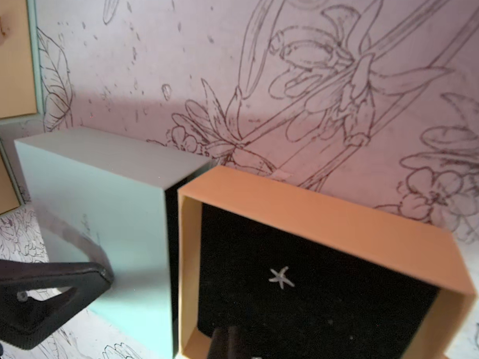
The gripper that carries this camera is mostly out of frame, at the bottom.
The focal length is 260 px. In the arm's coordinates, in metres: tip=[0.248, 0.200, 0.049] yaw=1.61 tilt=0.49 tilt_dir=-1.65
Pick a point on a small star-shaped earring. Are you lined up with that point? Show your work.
Small star-shaped earring: pixel (279, 278)
Where the gripper would land: (252, 302)
Error right in the image ≈ 0.010 m
Error up in the image ≈ 0.017 m
Image right, in the arm's axes = (cos(yaw), sin(yaw)) = (cos(1.61), sin(1.61)) = (-0.039, 0.999)
Image up, in the arm's axes = (-sin(yaw), cos(yaw)) = (-0.999, -0.039)
Move = error right × image right + error up × image up = 0.010 × (-0.039, 0.999) + 0.017 × (-0.999, -0.039) = (-0.017, 0.009) m
New position = tip + move = (0.248, 0.200) + (-0.017, 0.009) = (0.231, 0.209) m
Length of the move = √((-0.017)² + 0.009²) = 0.019 m
Lined up (within 0.02 m)? 0.019 < 0.02, so yes
